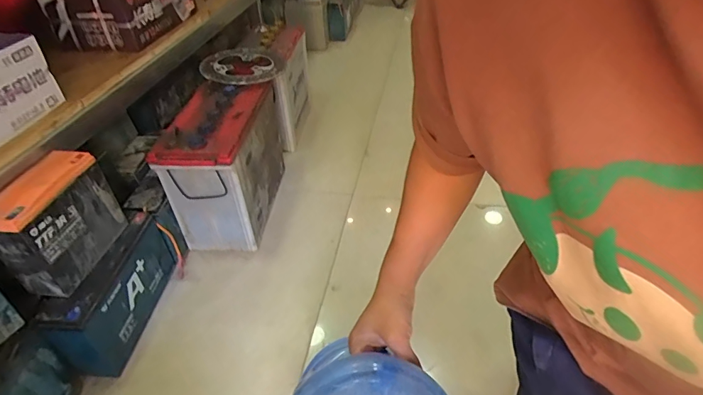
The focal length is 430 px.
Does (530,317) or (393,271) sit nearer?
(530,317)

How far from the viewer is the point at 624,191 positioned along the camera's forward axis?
0.675 feet

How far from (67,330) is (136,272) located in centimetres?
16.3

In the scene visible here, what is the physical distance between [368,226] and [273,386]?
1.444 ft

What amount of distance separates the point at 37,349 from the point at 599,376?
764 millimetres

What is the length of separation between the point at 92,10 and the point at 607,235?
3.575 ft

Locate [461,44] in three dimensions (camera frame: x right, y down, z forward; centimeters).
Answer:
(6.0, -8.3, 23.5)

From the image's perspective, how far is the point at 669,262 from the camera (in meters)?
0.208

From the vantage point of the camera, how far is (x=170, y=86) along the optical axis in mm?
1109

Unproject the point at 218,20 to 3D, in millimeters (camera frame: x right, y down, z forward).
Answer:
(-391, -518, 1273)

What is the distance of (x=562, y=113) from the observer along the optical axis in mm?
209

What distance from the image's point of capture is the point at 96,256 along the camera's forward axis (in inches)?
30.10

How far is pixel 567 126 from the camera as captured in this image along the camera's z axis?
0.209m

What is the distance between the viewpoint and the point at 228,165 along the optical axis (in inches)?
33.25

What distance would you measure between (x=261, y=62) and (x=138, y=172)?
1.366 feet

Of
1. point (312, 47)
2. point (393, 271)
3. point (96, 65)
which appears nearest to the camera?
point (393, 271)

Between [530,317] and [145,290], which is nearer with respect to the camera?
[530,317]

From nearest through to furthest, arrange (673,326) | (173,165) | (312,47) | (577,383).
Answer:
(673,326) → (577,383) → (173,165) → (312,47)

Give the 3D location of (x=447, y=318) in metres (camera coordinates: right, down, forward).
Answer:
(0.176, 0.221, 0.791)

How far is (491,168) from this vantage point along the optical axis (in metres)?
0.268

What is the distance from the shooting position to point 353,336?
0.508 m

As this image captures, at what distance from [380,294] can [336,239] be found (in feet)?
1.761
